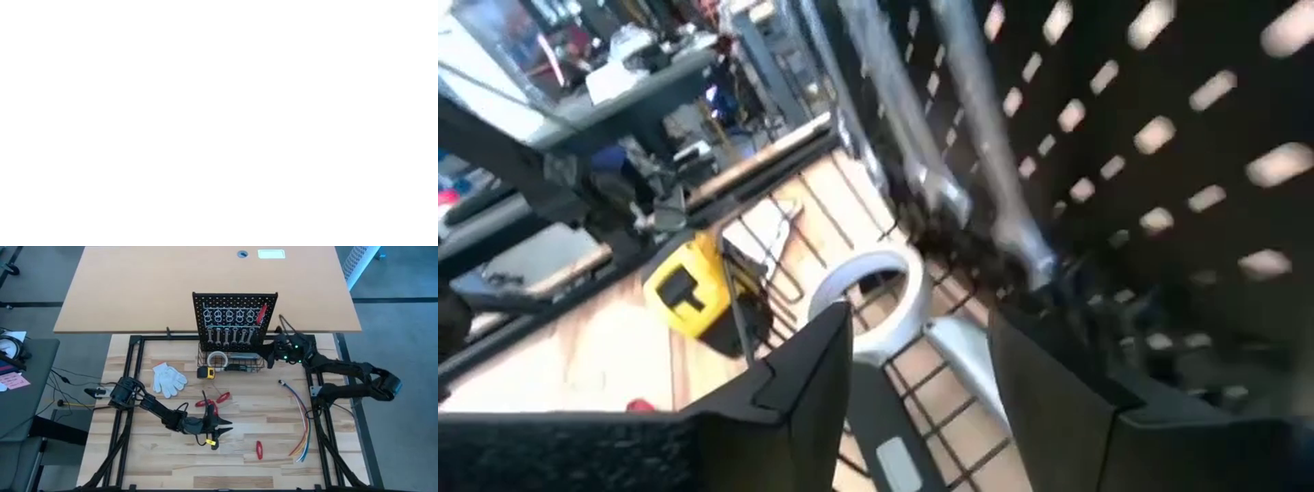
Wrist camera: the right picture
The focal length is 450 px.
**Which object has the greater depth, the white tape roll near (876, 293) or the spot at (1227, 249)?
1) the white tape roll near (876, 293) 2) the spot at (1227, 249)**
1) the white tape roll near (876, 293)

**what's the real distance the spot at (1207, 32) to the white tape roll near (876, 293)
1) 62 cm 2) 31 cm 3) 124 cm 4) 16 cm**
2) 31 cm

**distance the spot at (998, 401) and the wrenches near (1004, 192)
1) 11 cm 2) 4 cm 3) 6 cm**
1) 11 cm

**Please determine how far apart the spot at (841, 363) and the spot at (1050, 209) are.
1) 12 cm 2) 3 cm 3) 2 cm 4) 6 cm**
1) 12 cm

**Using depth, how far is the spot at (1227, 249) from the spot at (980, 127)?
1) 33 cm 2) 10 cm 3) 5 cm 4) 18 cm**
2) 10 cm

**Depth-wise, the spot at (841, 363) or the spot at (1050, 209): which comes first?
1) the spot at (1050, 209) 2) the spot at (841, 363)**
2) the spot at (841, 363)

